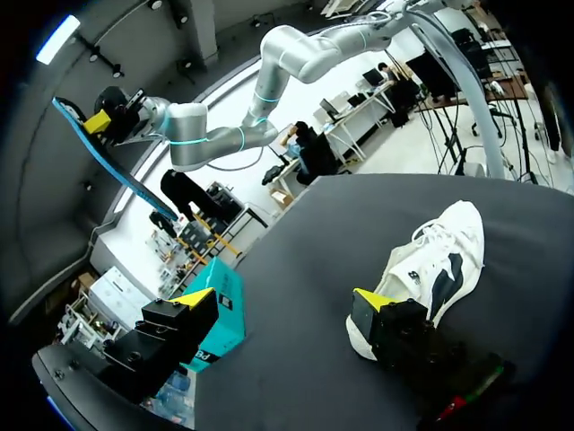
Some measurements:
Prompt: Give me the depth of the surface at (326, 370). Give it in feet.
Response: 0.8

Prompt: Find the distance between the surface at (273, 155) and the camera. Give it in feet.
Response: 10.5

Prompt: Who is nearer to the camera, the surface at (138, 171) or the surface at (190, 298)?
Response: surface at (190, 298)

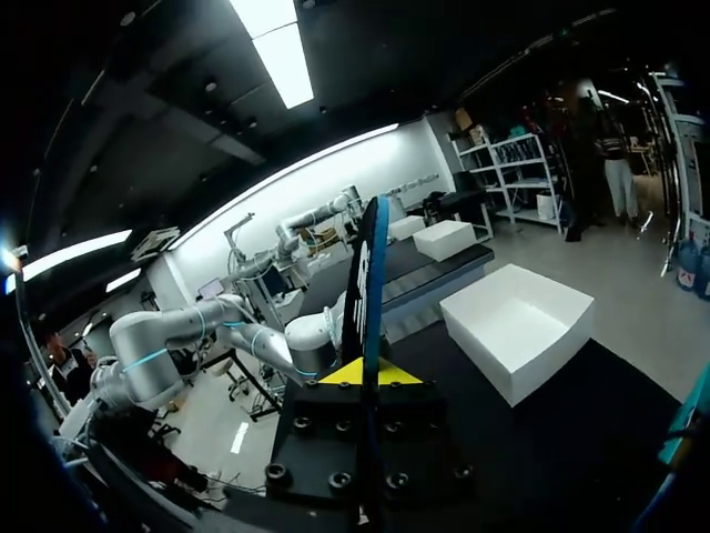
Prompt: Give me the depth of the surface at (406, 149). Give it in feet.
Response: 14.3

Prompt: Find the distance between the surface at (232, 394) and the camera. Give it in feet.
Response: 7.0

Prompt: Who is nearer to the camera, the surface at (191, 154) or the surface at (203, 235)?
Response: surface at (191, 154)

